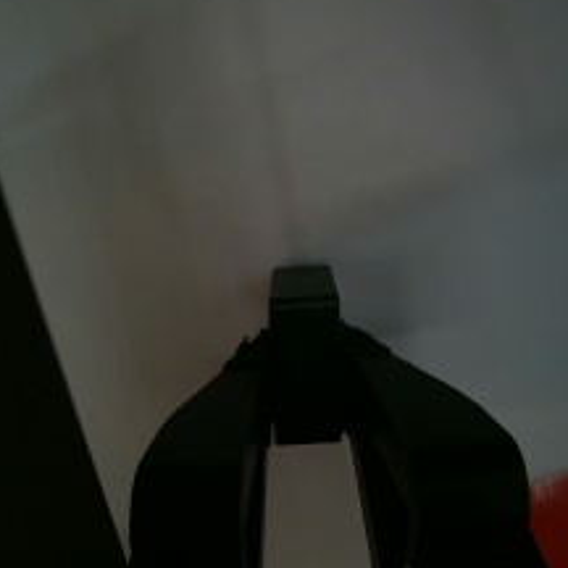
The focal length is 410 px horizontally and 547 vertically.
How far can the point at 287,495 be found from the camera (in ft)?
0.570

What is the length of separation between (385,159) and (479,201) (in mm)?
37

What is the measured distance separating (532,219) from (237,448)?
0.131 m

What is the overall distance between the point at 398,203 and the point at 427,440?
89mm

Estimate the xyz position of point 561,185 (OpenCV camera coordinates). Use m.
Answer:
(0.100, -0.027, 0.147)

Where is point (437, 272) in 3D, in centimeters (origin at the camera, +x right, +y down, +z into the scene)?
(5.9, -0.3, 15.8)

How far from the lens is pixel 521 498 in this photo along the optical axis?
0.070 metres

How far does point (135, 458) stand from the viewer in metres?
0.179

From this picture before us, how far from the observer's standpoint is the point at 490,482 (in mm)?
70

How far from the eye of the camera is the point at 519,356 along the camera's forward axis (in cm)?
16.0

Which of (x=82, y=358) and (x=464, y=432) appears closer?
(x=464, y=432)

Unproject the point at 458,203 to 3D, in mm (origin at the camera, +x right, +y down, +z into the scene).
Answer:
(65, -22, 152)

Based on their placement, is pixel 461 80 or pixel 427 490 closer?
pixel 427 490

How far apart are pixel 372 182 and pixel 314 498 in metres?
0.100

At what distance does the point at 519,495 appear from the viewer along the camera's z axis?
0.229ft

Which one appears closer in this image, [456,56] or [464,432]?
[464,432]

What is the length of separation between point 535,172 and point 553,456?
87mm

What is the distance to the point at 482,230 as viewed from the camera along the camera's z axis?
15.3 centimetres

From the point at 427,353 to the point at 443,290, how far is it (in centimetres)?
2.0

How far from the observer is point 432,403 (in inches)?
3.43

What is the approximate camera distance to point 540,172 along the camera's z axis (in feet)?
0.482
